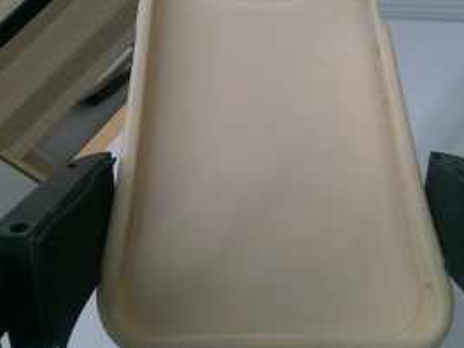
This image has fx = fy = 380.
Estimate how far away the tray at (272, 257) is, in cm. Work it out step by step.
Real size: about 7.2 cm
Edges: (123, 149), (412, 149)
Size in the image = 412 - 123 = 289 px
Depth = focal length * real size / size in the image = 380 * 7.2 / 289 = 9.5 cm
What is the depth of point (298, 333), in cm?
8.2
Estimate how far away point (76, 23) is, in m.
1.384
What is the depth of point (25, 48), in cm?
131.0
